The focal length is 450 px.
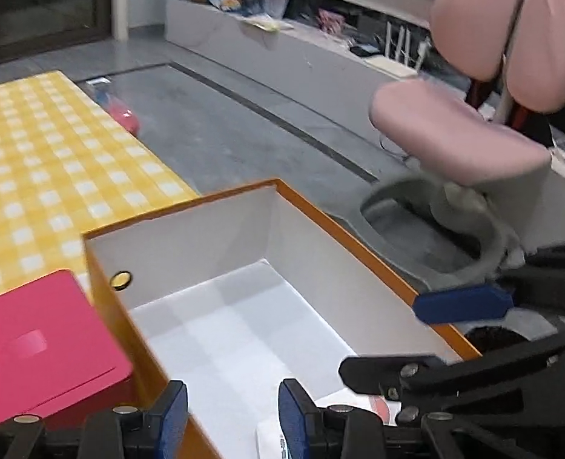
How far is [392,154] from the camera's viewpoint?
1.671m

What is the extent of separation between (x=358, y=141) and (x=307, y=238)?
1.347m

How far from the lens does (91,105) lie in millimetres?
824

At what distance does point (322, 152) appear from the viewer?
161.6cm

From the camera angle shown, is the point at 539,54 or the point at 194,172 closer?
the point at 539,54

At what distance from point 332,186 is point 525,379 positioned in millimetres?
1347

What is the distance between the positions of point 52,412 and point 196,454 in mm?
91

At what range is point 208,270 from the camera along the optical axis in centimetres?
46.9

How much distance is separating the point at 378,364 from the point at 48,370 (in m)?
0.197

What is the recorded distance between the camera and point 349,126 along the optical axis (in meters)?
1.788

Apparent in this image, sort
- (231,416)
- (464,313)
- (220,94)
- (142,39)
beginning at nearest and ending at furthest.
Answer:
(464,313)
(231,416)
(220,94)
(142,39)

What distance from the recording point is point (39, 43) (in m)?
2.365

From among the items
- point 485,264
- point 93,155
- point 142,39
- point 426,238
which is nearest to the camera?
point 93,155

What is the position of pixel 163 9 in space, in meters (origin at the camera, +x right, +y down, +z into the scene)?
(-0.735, -1.463, 2.653)

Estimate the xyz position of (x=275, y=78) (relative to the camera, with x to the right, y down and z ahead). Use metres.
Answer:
(-0.019, -0.701, 2.019)

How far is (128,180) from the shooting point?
2.021ft

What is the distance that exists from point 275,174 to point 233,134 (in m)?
0.309

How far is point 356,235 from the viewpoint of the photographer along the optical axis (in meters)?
1.101

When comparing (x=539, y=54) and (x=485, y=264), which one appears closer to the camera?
(x=539, y=54)

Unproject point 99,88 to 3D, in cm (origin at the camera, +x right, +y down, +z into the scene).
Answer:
(-52.2, -42.8, 120.8)

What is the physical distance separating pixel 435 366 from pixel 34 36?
303.6 centimetres

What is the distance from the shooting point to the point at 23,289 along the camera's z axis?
0.946ft

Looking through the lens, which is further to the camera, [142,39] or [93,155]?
[142,39]
